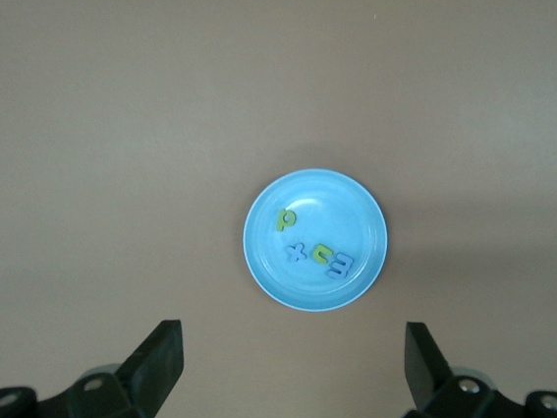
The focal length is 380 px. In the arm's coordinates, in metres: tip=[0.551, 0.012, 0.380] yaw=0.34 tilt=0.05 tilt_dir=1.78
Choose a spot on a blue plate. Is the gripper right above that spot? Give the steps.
Blue plate: pixel (315, 227)
Where the gripper would land: (309, 233)
Error right in the image ≈ 0.010 m
Error up in the image ≈ 0.007 m
Image right, in the arm's axes = (cos(yaw), sin(yaw)) = (cos(0.34), sin(0.34)) = (0.943, 0.333)
Image up, in the arm's axes = (-sin(yaw), cos(yaw)) = (-0.333, 0.943)
Move = error right · image right + error up · image up = 0.010 · (0.943, 0.333) + 0.007 · (-0.333, 0.943) = (0.007, 0.010) m
Target = tip + move = (0.551, 0.012) + (0.007, 0.010) = (0.558, 0.022) m
Distance to move = √(0.007² + 0.010²) = 0.012 m
Lined up (within 0.02 m)? 0.012 < 0.02, so yes
